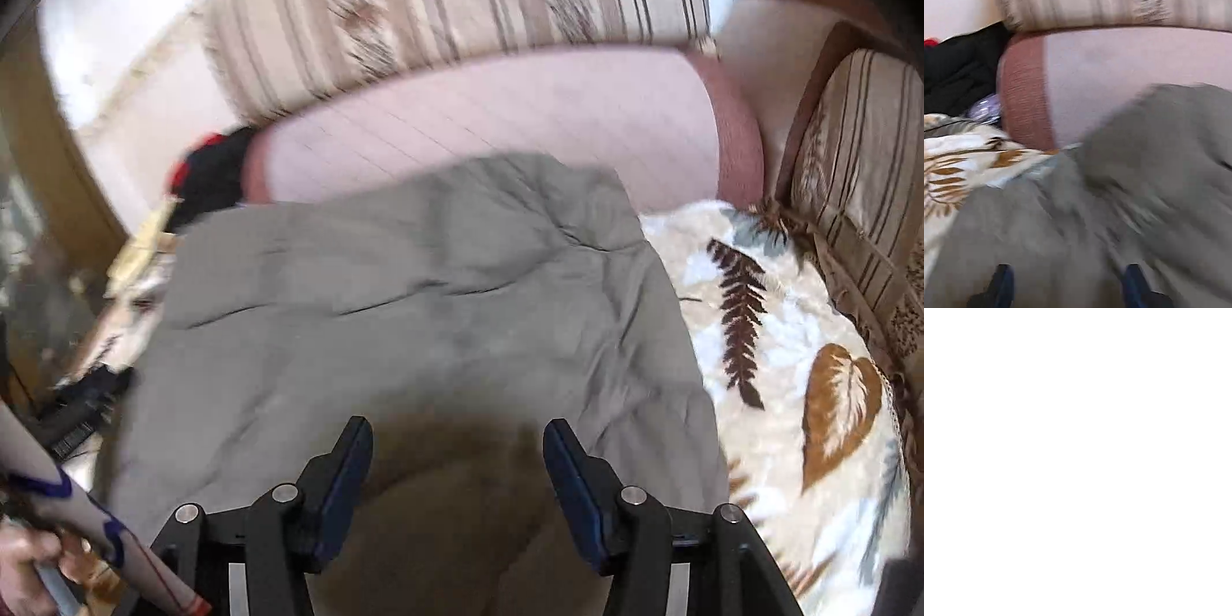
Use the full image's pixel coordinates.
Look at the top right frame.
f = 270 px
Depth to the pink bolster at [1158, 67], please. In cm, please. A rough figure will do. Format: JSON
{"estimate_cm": 43}
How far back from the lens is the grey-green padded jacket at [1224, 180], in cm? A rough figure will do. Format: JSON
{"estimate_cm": 13}
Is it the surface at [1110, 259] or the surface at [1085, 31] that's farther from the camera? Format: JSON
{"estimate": "surface at [1085, 31]"}
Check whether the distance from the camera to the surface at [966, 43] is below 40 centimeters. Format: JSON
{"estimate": false}
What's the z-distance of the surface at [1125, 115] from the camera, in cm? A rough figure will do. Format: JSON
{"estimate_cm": 19}
